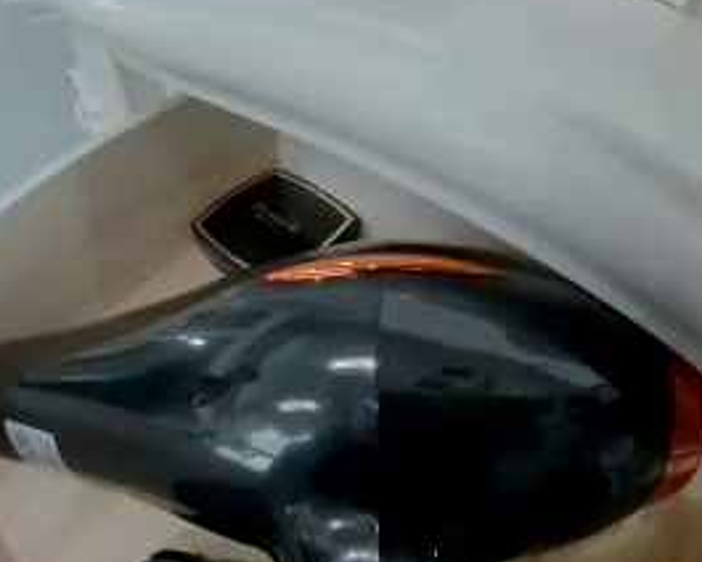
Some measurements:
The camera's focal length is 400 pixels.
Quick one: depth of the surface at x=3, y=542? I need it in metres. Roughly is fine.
0.11 metres
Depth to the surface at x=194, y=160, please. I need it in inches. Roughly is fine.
7 inches
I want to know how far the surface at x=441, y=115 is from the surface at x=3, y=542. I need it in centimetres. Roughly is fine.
20 centimetres
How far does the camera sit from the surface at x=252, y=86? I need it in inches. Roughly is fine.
3 inches
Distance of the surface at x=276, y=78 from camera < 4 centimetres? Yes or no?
no
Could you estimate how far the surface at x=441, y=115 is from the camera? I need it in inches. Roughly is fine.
3 inches
